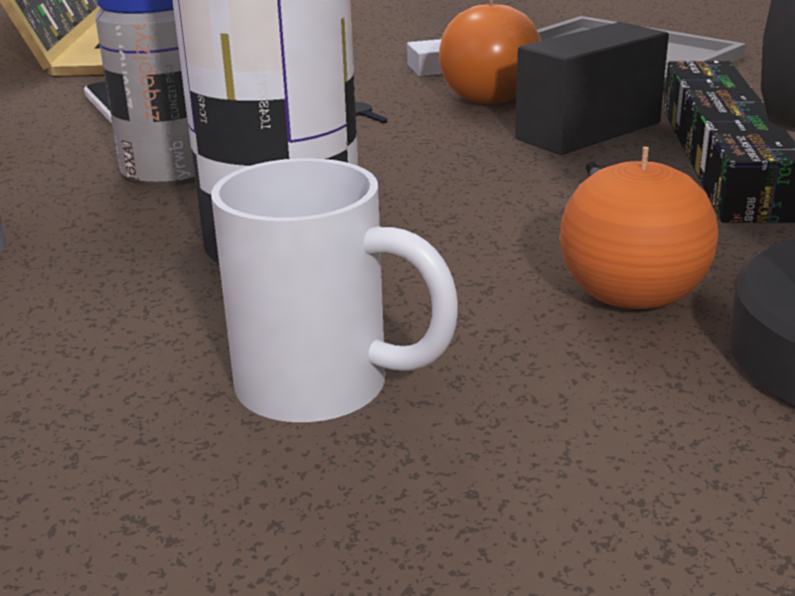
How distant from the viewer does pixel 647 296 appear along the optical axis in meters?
0.469

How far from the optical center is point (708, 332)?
0.475 metres

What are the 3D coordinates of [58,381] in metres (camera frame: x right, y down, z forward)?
(-0.149, 0.037, 0.452)

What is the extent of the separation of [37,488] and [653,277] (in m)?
0.272

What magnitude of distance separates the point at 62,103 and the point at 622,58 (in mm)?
435

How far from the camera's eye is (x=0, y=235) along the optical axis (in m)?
0.573

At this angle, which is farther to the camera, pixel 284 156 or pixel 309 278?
pixel 284 156

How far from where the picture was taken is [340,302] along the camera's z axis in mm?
399

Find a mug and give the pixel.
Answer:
(315, 288)

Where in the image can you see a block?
(589,85)

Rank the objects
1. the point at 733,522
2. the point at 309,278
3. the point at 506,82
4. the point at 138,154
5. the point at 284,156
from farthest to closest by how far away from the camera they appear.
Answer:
the point at 506,82
the point at 138,154
the point at 284,156
the point at 309,278
the point at 733,522

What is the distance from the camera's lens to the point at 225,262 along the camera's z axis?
0.403 metres

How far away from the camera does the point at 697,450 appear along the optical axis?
0.396 m

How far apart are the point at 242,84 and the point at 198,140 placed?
0.047 m

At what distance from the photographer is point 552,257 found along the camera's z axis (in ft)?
1.800

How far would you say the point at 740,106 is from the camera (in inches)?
25.51

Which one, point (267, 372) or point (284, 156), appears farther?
point (284, 156)

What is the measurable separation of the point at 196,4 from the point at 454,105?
1.089 ft

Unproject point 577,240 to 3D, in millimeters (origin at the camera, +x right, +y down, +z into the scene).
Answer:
(83, -26, 473)
